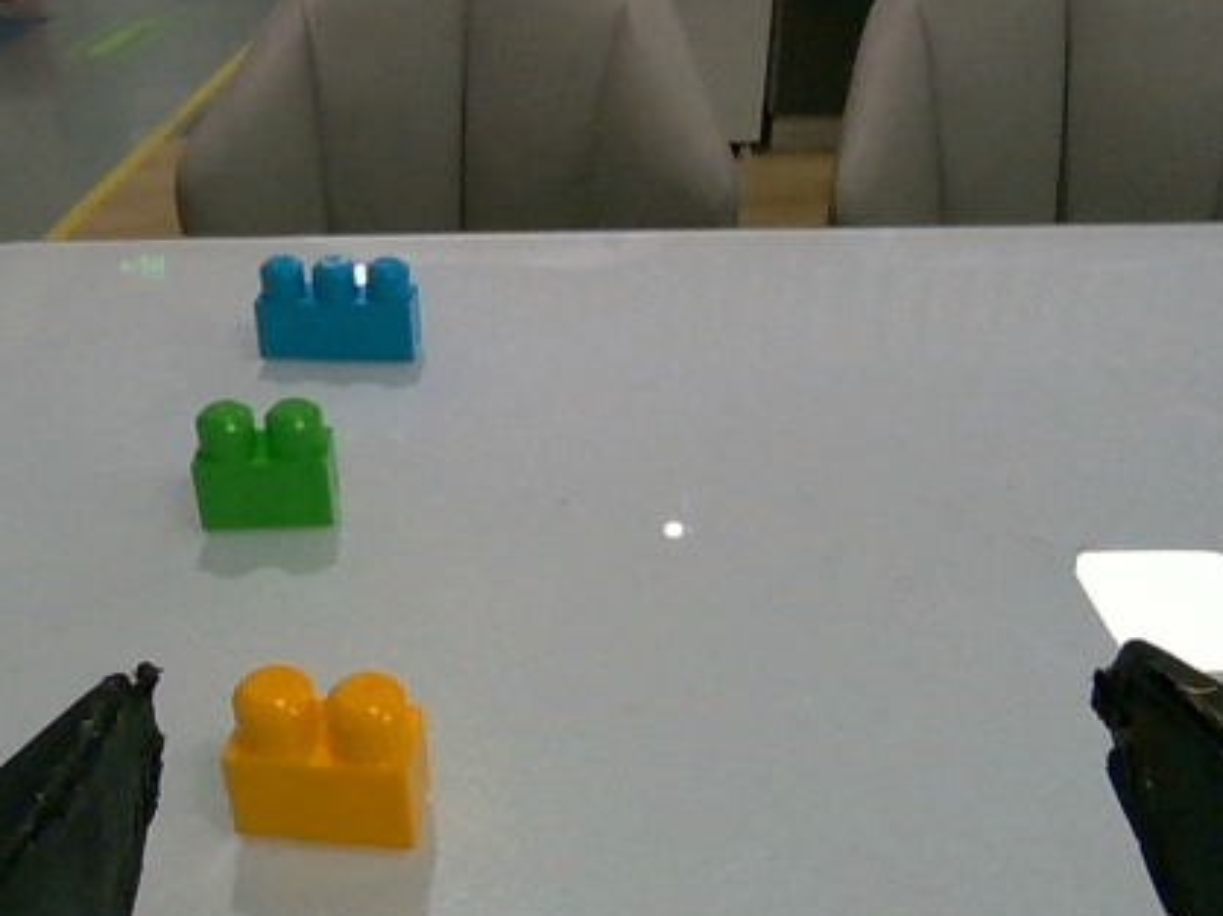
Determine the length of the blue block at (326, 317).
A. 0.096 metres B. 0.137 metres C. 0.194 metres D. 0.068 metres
A
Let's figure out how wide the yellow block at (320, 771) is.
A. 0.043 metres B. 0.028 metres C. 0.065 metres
C
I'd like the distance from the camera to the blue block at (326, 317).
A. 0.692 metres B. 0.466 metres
A
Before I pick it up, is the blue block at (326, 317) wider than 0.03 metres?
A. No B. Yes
B
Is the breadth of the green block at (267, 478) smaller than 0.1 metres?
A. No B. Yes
B
